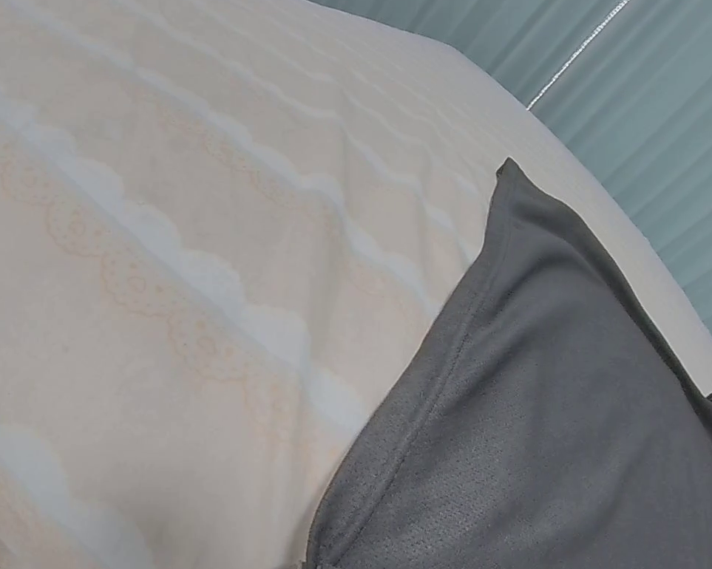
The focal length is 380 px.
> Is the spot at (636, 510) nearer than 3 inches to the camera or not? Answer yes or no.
no
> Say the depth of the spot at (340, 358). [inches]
I'd estimate 5.0 inches.
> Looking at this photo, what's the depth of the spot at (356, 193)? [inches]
7.8 inches or so.
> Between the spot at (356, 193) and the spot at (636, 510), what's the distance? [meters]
Just about 0.257 meters.
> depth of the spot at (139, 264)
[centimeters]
Depth: 10.9 centimeters.
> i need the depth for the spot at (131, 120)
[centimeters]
14.9 centimeters or so.
